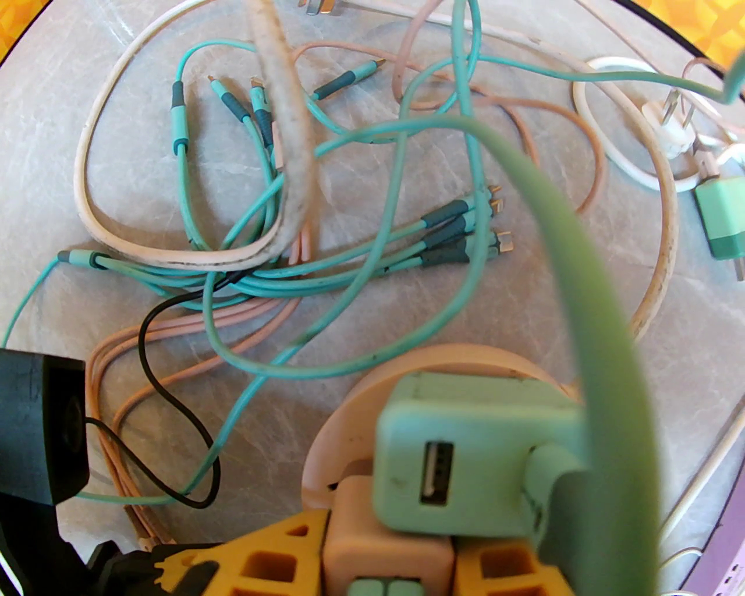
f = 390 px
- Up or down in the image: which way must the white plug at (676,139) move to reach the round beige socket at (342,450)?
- Down.
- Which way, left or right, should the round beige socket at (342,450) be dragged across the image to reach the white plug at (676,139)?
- Right.
